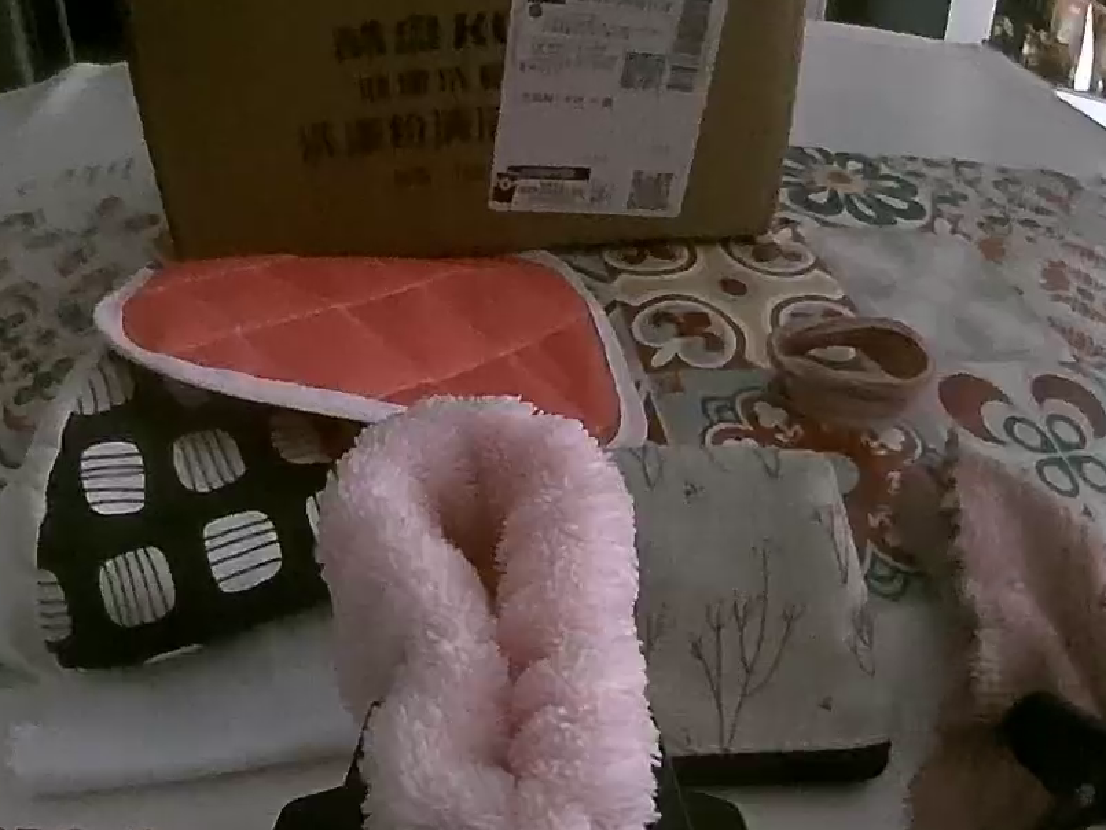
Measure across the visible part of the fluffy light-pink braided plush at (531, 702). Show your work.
Actual span ≈ 3.4 cm
Edge pixels: (359, 721), (646, 690)
Span in the image = √((646 − 359)² + (721 − 690)²) = 289 px
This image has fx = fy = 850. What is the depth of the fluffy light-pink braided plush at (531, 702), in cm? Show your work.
Distance = focal length × actual span / span in the image = 850 × 3.4 / 289 = 10.0 cm
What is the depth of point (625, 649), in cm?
10.1
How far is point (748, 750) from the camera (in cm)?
16.8
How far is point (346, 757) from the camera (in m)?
0.178
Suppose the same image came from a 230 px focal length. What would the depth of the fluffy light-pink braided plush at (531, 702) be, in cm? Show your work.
Distance = focal length × actual span / span in the image = 230 × 3.4 / 289 = 2.7 cm
